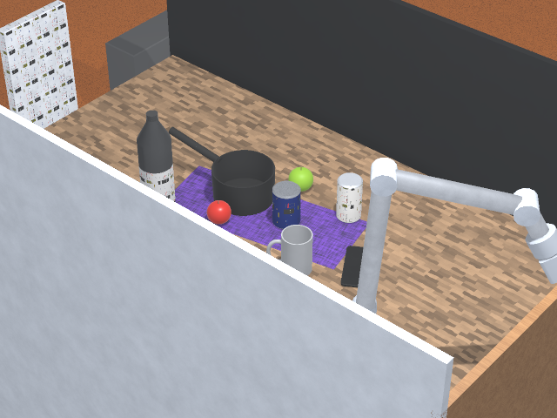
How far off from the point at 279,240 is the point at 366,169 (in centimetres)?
49.5

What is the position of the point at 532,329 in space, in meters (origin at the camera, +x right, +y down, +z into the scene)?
(0.475, 0.226, 2.317)

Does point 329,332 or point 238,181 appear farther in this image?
point 238,181

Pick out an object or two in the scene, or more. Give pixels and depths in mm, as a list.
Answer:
- pot [238, 177]: 3401 mm
- can [349, 198]: 3200 mm

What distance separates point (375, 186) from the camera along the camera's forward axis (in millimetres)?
2552

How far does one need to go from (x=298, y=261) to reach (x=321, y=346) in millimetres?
801

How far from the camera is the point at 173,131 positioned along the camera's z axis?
11.077 feet

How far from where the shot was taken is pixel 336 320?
7.193 ft

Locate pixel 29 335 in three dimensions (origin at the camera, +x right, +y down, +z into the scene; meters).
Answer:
(-0.619, 0.314, 3.073)

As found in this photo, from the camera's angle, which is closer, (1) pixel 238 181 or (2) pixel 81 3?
(1) pixel 238 181

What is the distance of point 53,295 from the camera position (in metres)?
2.878

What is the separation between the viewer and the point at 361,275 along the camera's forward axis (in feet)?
8.962

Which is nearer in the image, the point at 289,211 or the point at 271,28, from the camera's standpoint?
the point at 289,211

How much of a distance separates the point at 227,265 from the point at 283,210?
2.849 ft

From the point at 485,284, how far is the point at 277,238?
0.546 metres

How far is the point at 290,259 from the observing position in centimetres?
305.3

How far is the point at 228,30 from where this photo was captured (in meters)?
3.681

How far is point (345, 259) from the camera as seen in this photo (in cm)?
313.1
